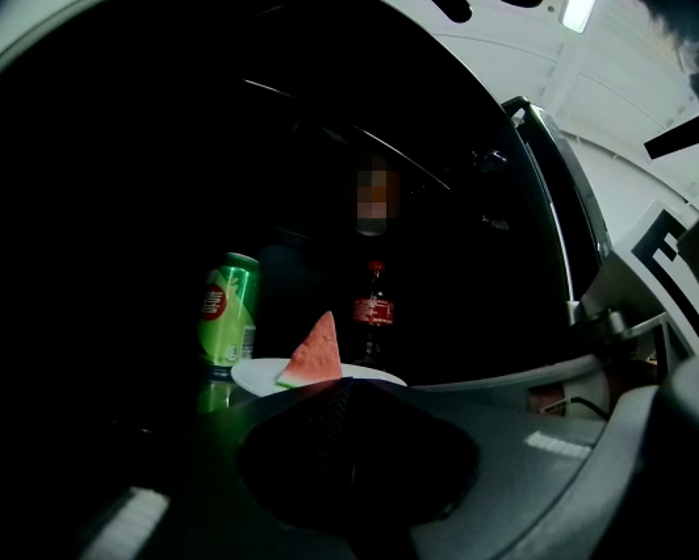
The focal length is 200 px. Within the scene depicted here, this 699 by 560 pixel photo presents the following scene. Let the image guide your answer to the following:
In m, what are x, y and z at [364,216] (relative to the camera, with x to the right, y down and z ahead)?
(0.020, -0.084, 0.254)

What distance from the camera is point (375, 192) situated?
0.250 metres

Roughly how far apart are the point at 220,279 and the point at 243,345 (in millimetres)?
66

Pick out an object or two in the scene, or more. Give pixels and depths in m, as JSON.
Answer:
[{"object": "green can", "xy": [229, 316], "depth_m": 0.164}, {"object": "cola bottle", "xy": [371, 316], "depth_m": 0.239}]

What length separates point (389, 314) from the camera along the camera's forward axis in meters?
0.246

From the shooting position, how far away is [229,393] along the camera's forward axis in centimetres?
14.5

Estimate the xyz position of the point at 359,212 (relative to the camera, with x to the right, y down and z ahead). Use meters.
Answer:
(0.013, -0.089, 0.254)

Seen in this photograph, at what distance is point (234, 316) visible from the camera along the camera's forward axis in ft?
0.548

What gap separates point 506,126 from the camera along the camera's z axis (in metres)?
0.185

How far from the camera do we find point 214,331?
0.153 m

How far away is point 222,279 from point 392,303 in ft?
0.662

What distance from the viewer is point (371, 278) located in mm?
268

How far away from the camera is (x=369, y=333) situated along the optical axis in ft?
0.777
